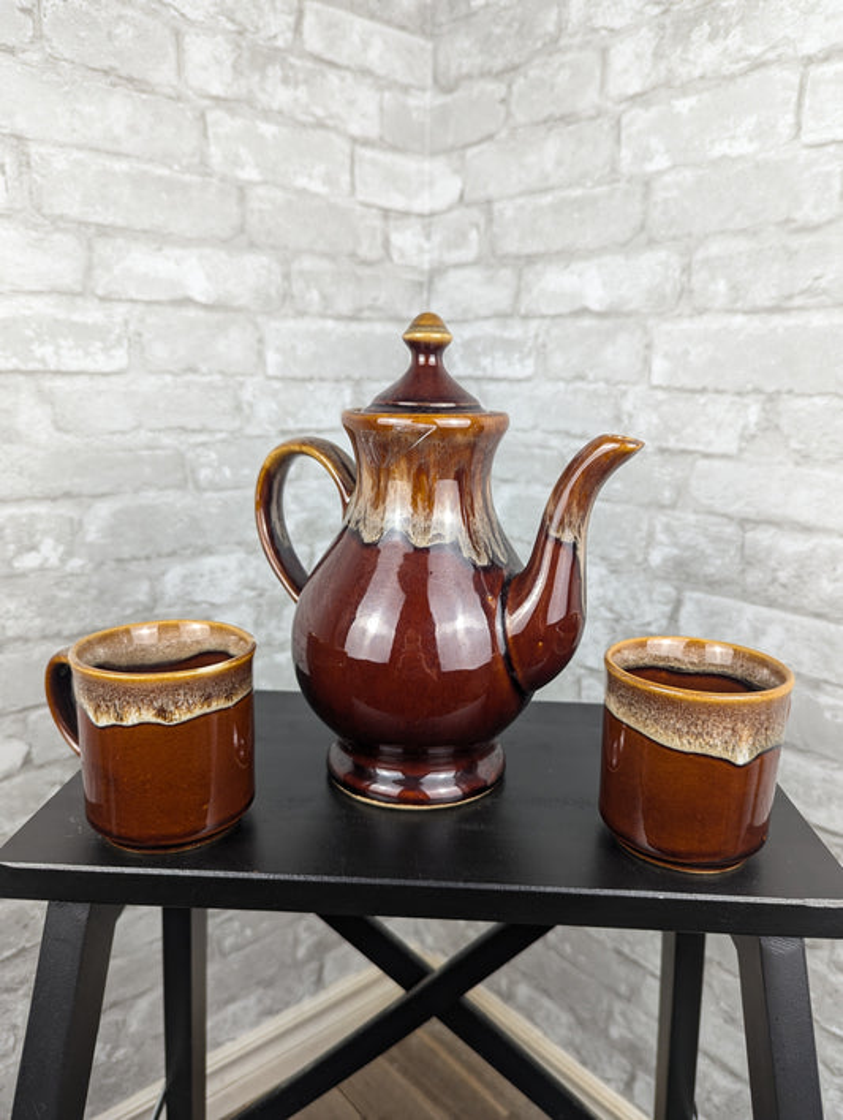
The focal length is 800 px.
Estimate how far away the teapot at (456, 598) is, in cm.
56.7
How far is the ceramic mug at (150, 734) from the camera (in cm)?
52.6
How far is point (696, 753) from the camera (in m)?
0.51
